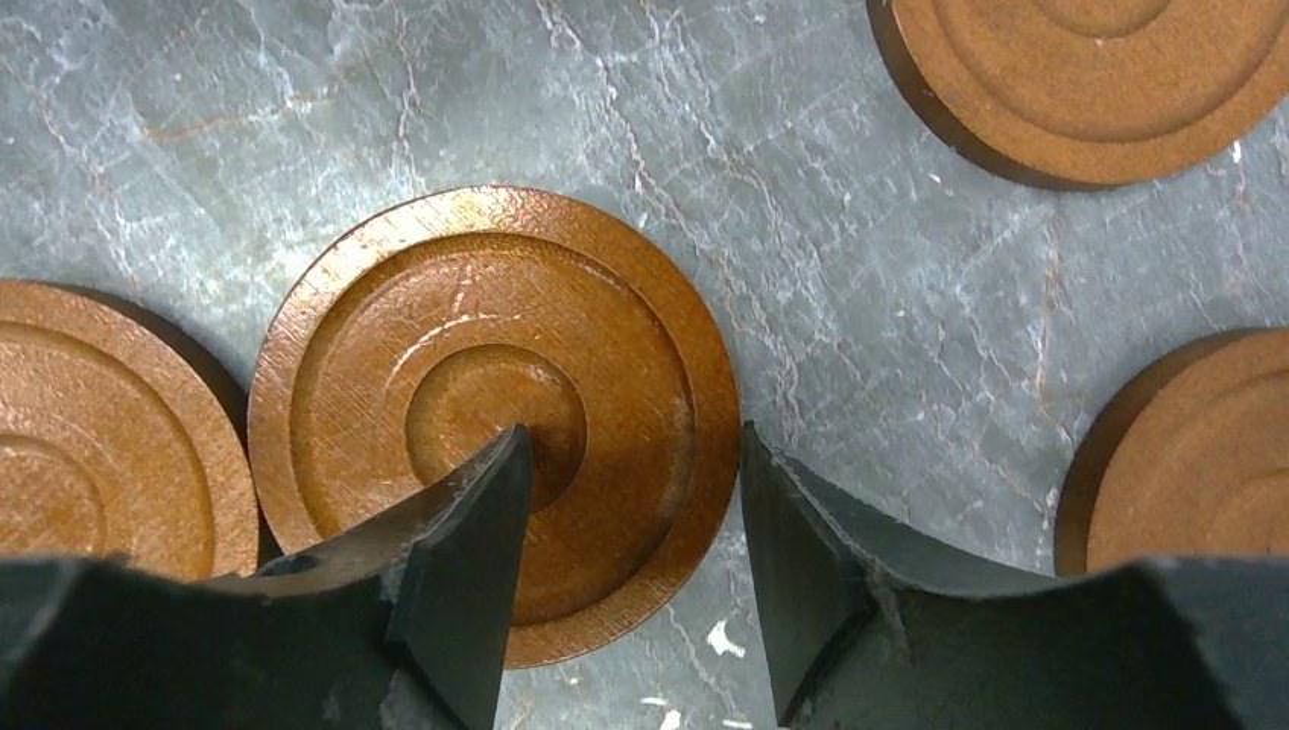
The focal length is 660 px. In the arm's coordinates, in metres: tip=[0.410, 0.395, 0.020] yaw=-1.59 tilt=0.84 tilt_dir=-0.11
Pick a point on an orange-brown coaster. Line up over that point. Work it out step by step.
Orange-brown coaster: pixel (490, 312)
Where the gripper would land: (632, 438)
Error right in the image ≈ -0.032 m
Error up in the image ≈ 0.029 m
Image right, in the arm's axes = (cos(yaw), sin(yaw)) = (cos(-1.59), sin(-1.59)) = (-0.019, -1.000)
Image up, in the arm's axes = (-sin(yaw), cos(yaw)) = (1.000, -0.019)
Move = error right · image right + error up · image up = -0.032 · (-0.019, -1.000) + 0.029 · (1.000, -0.019) = (0.030, 0.031) m
Target = tip + move = (0.410, 0.395) + (0.030, 0.031) = (0.440, 0.426) m
Length of the move = √(0.030² + 0.031²) = 0.043 m
Lined up to begin with (within 0.02 m)? 0.043 ≥ 0.02, so no
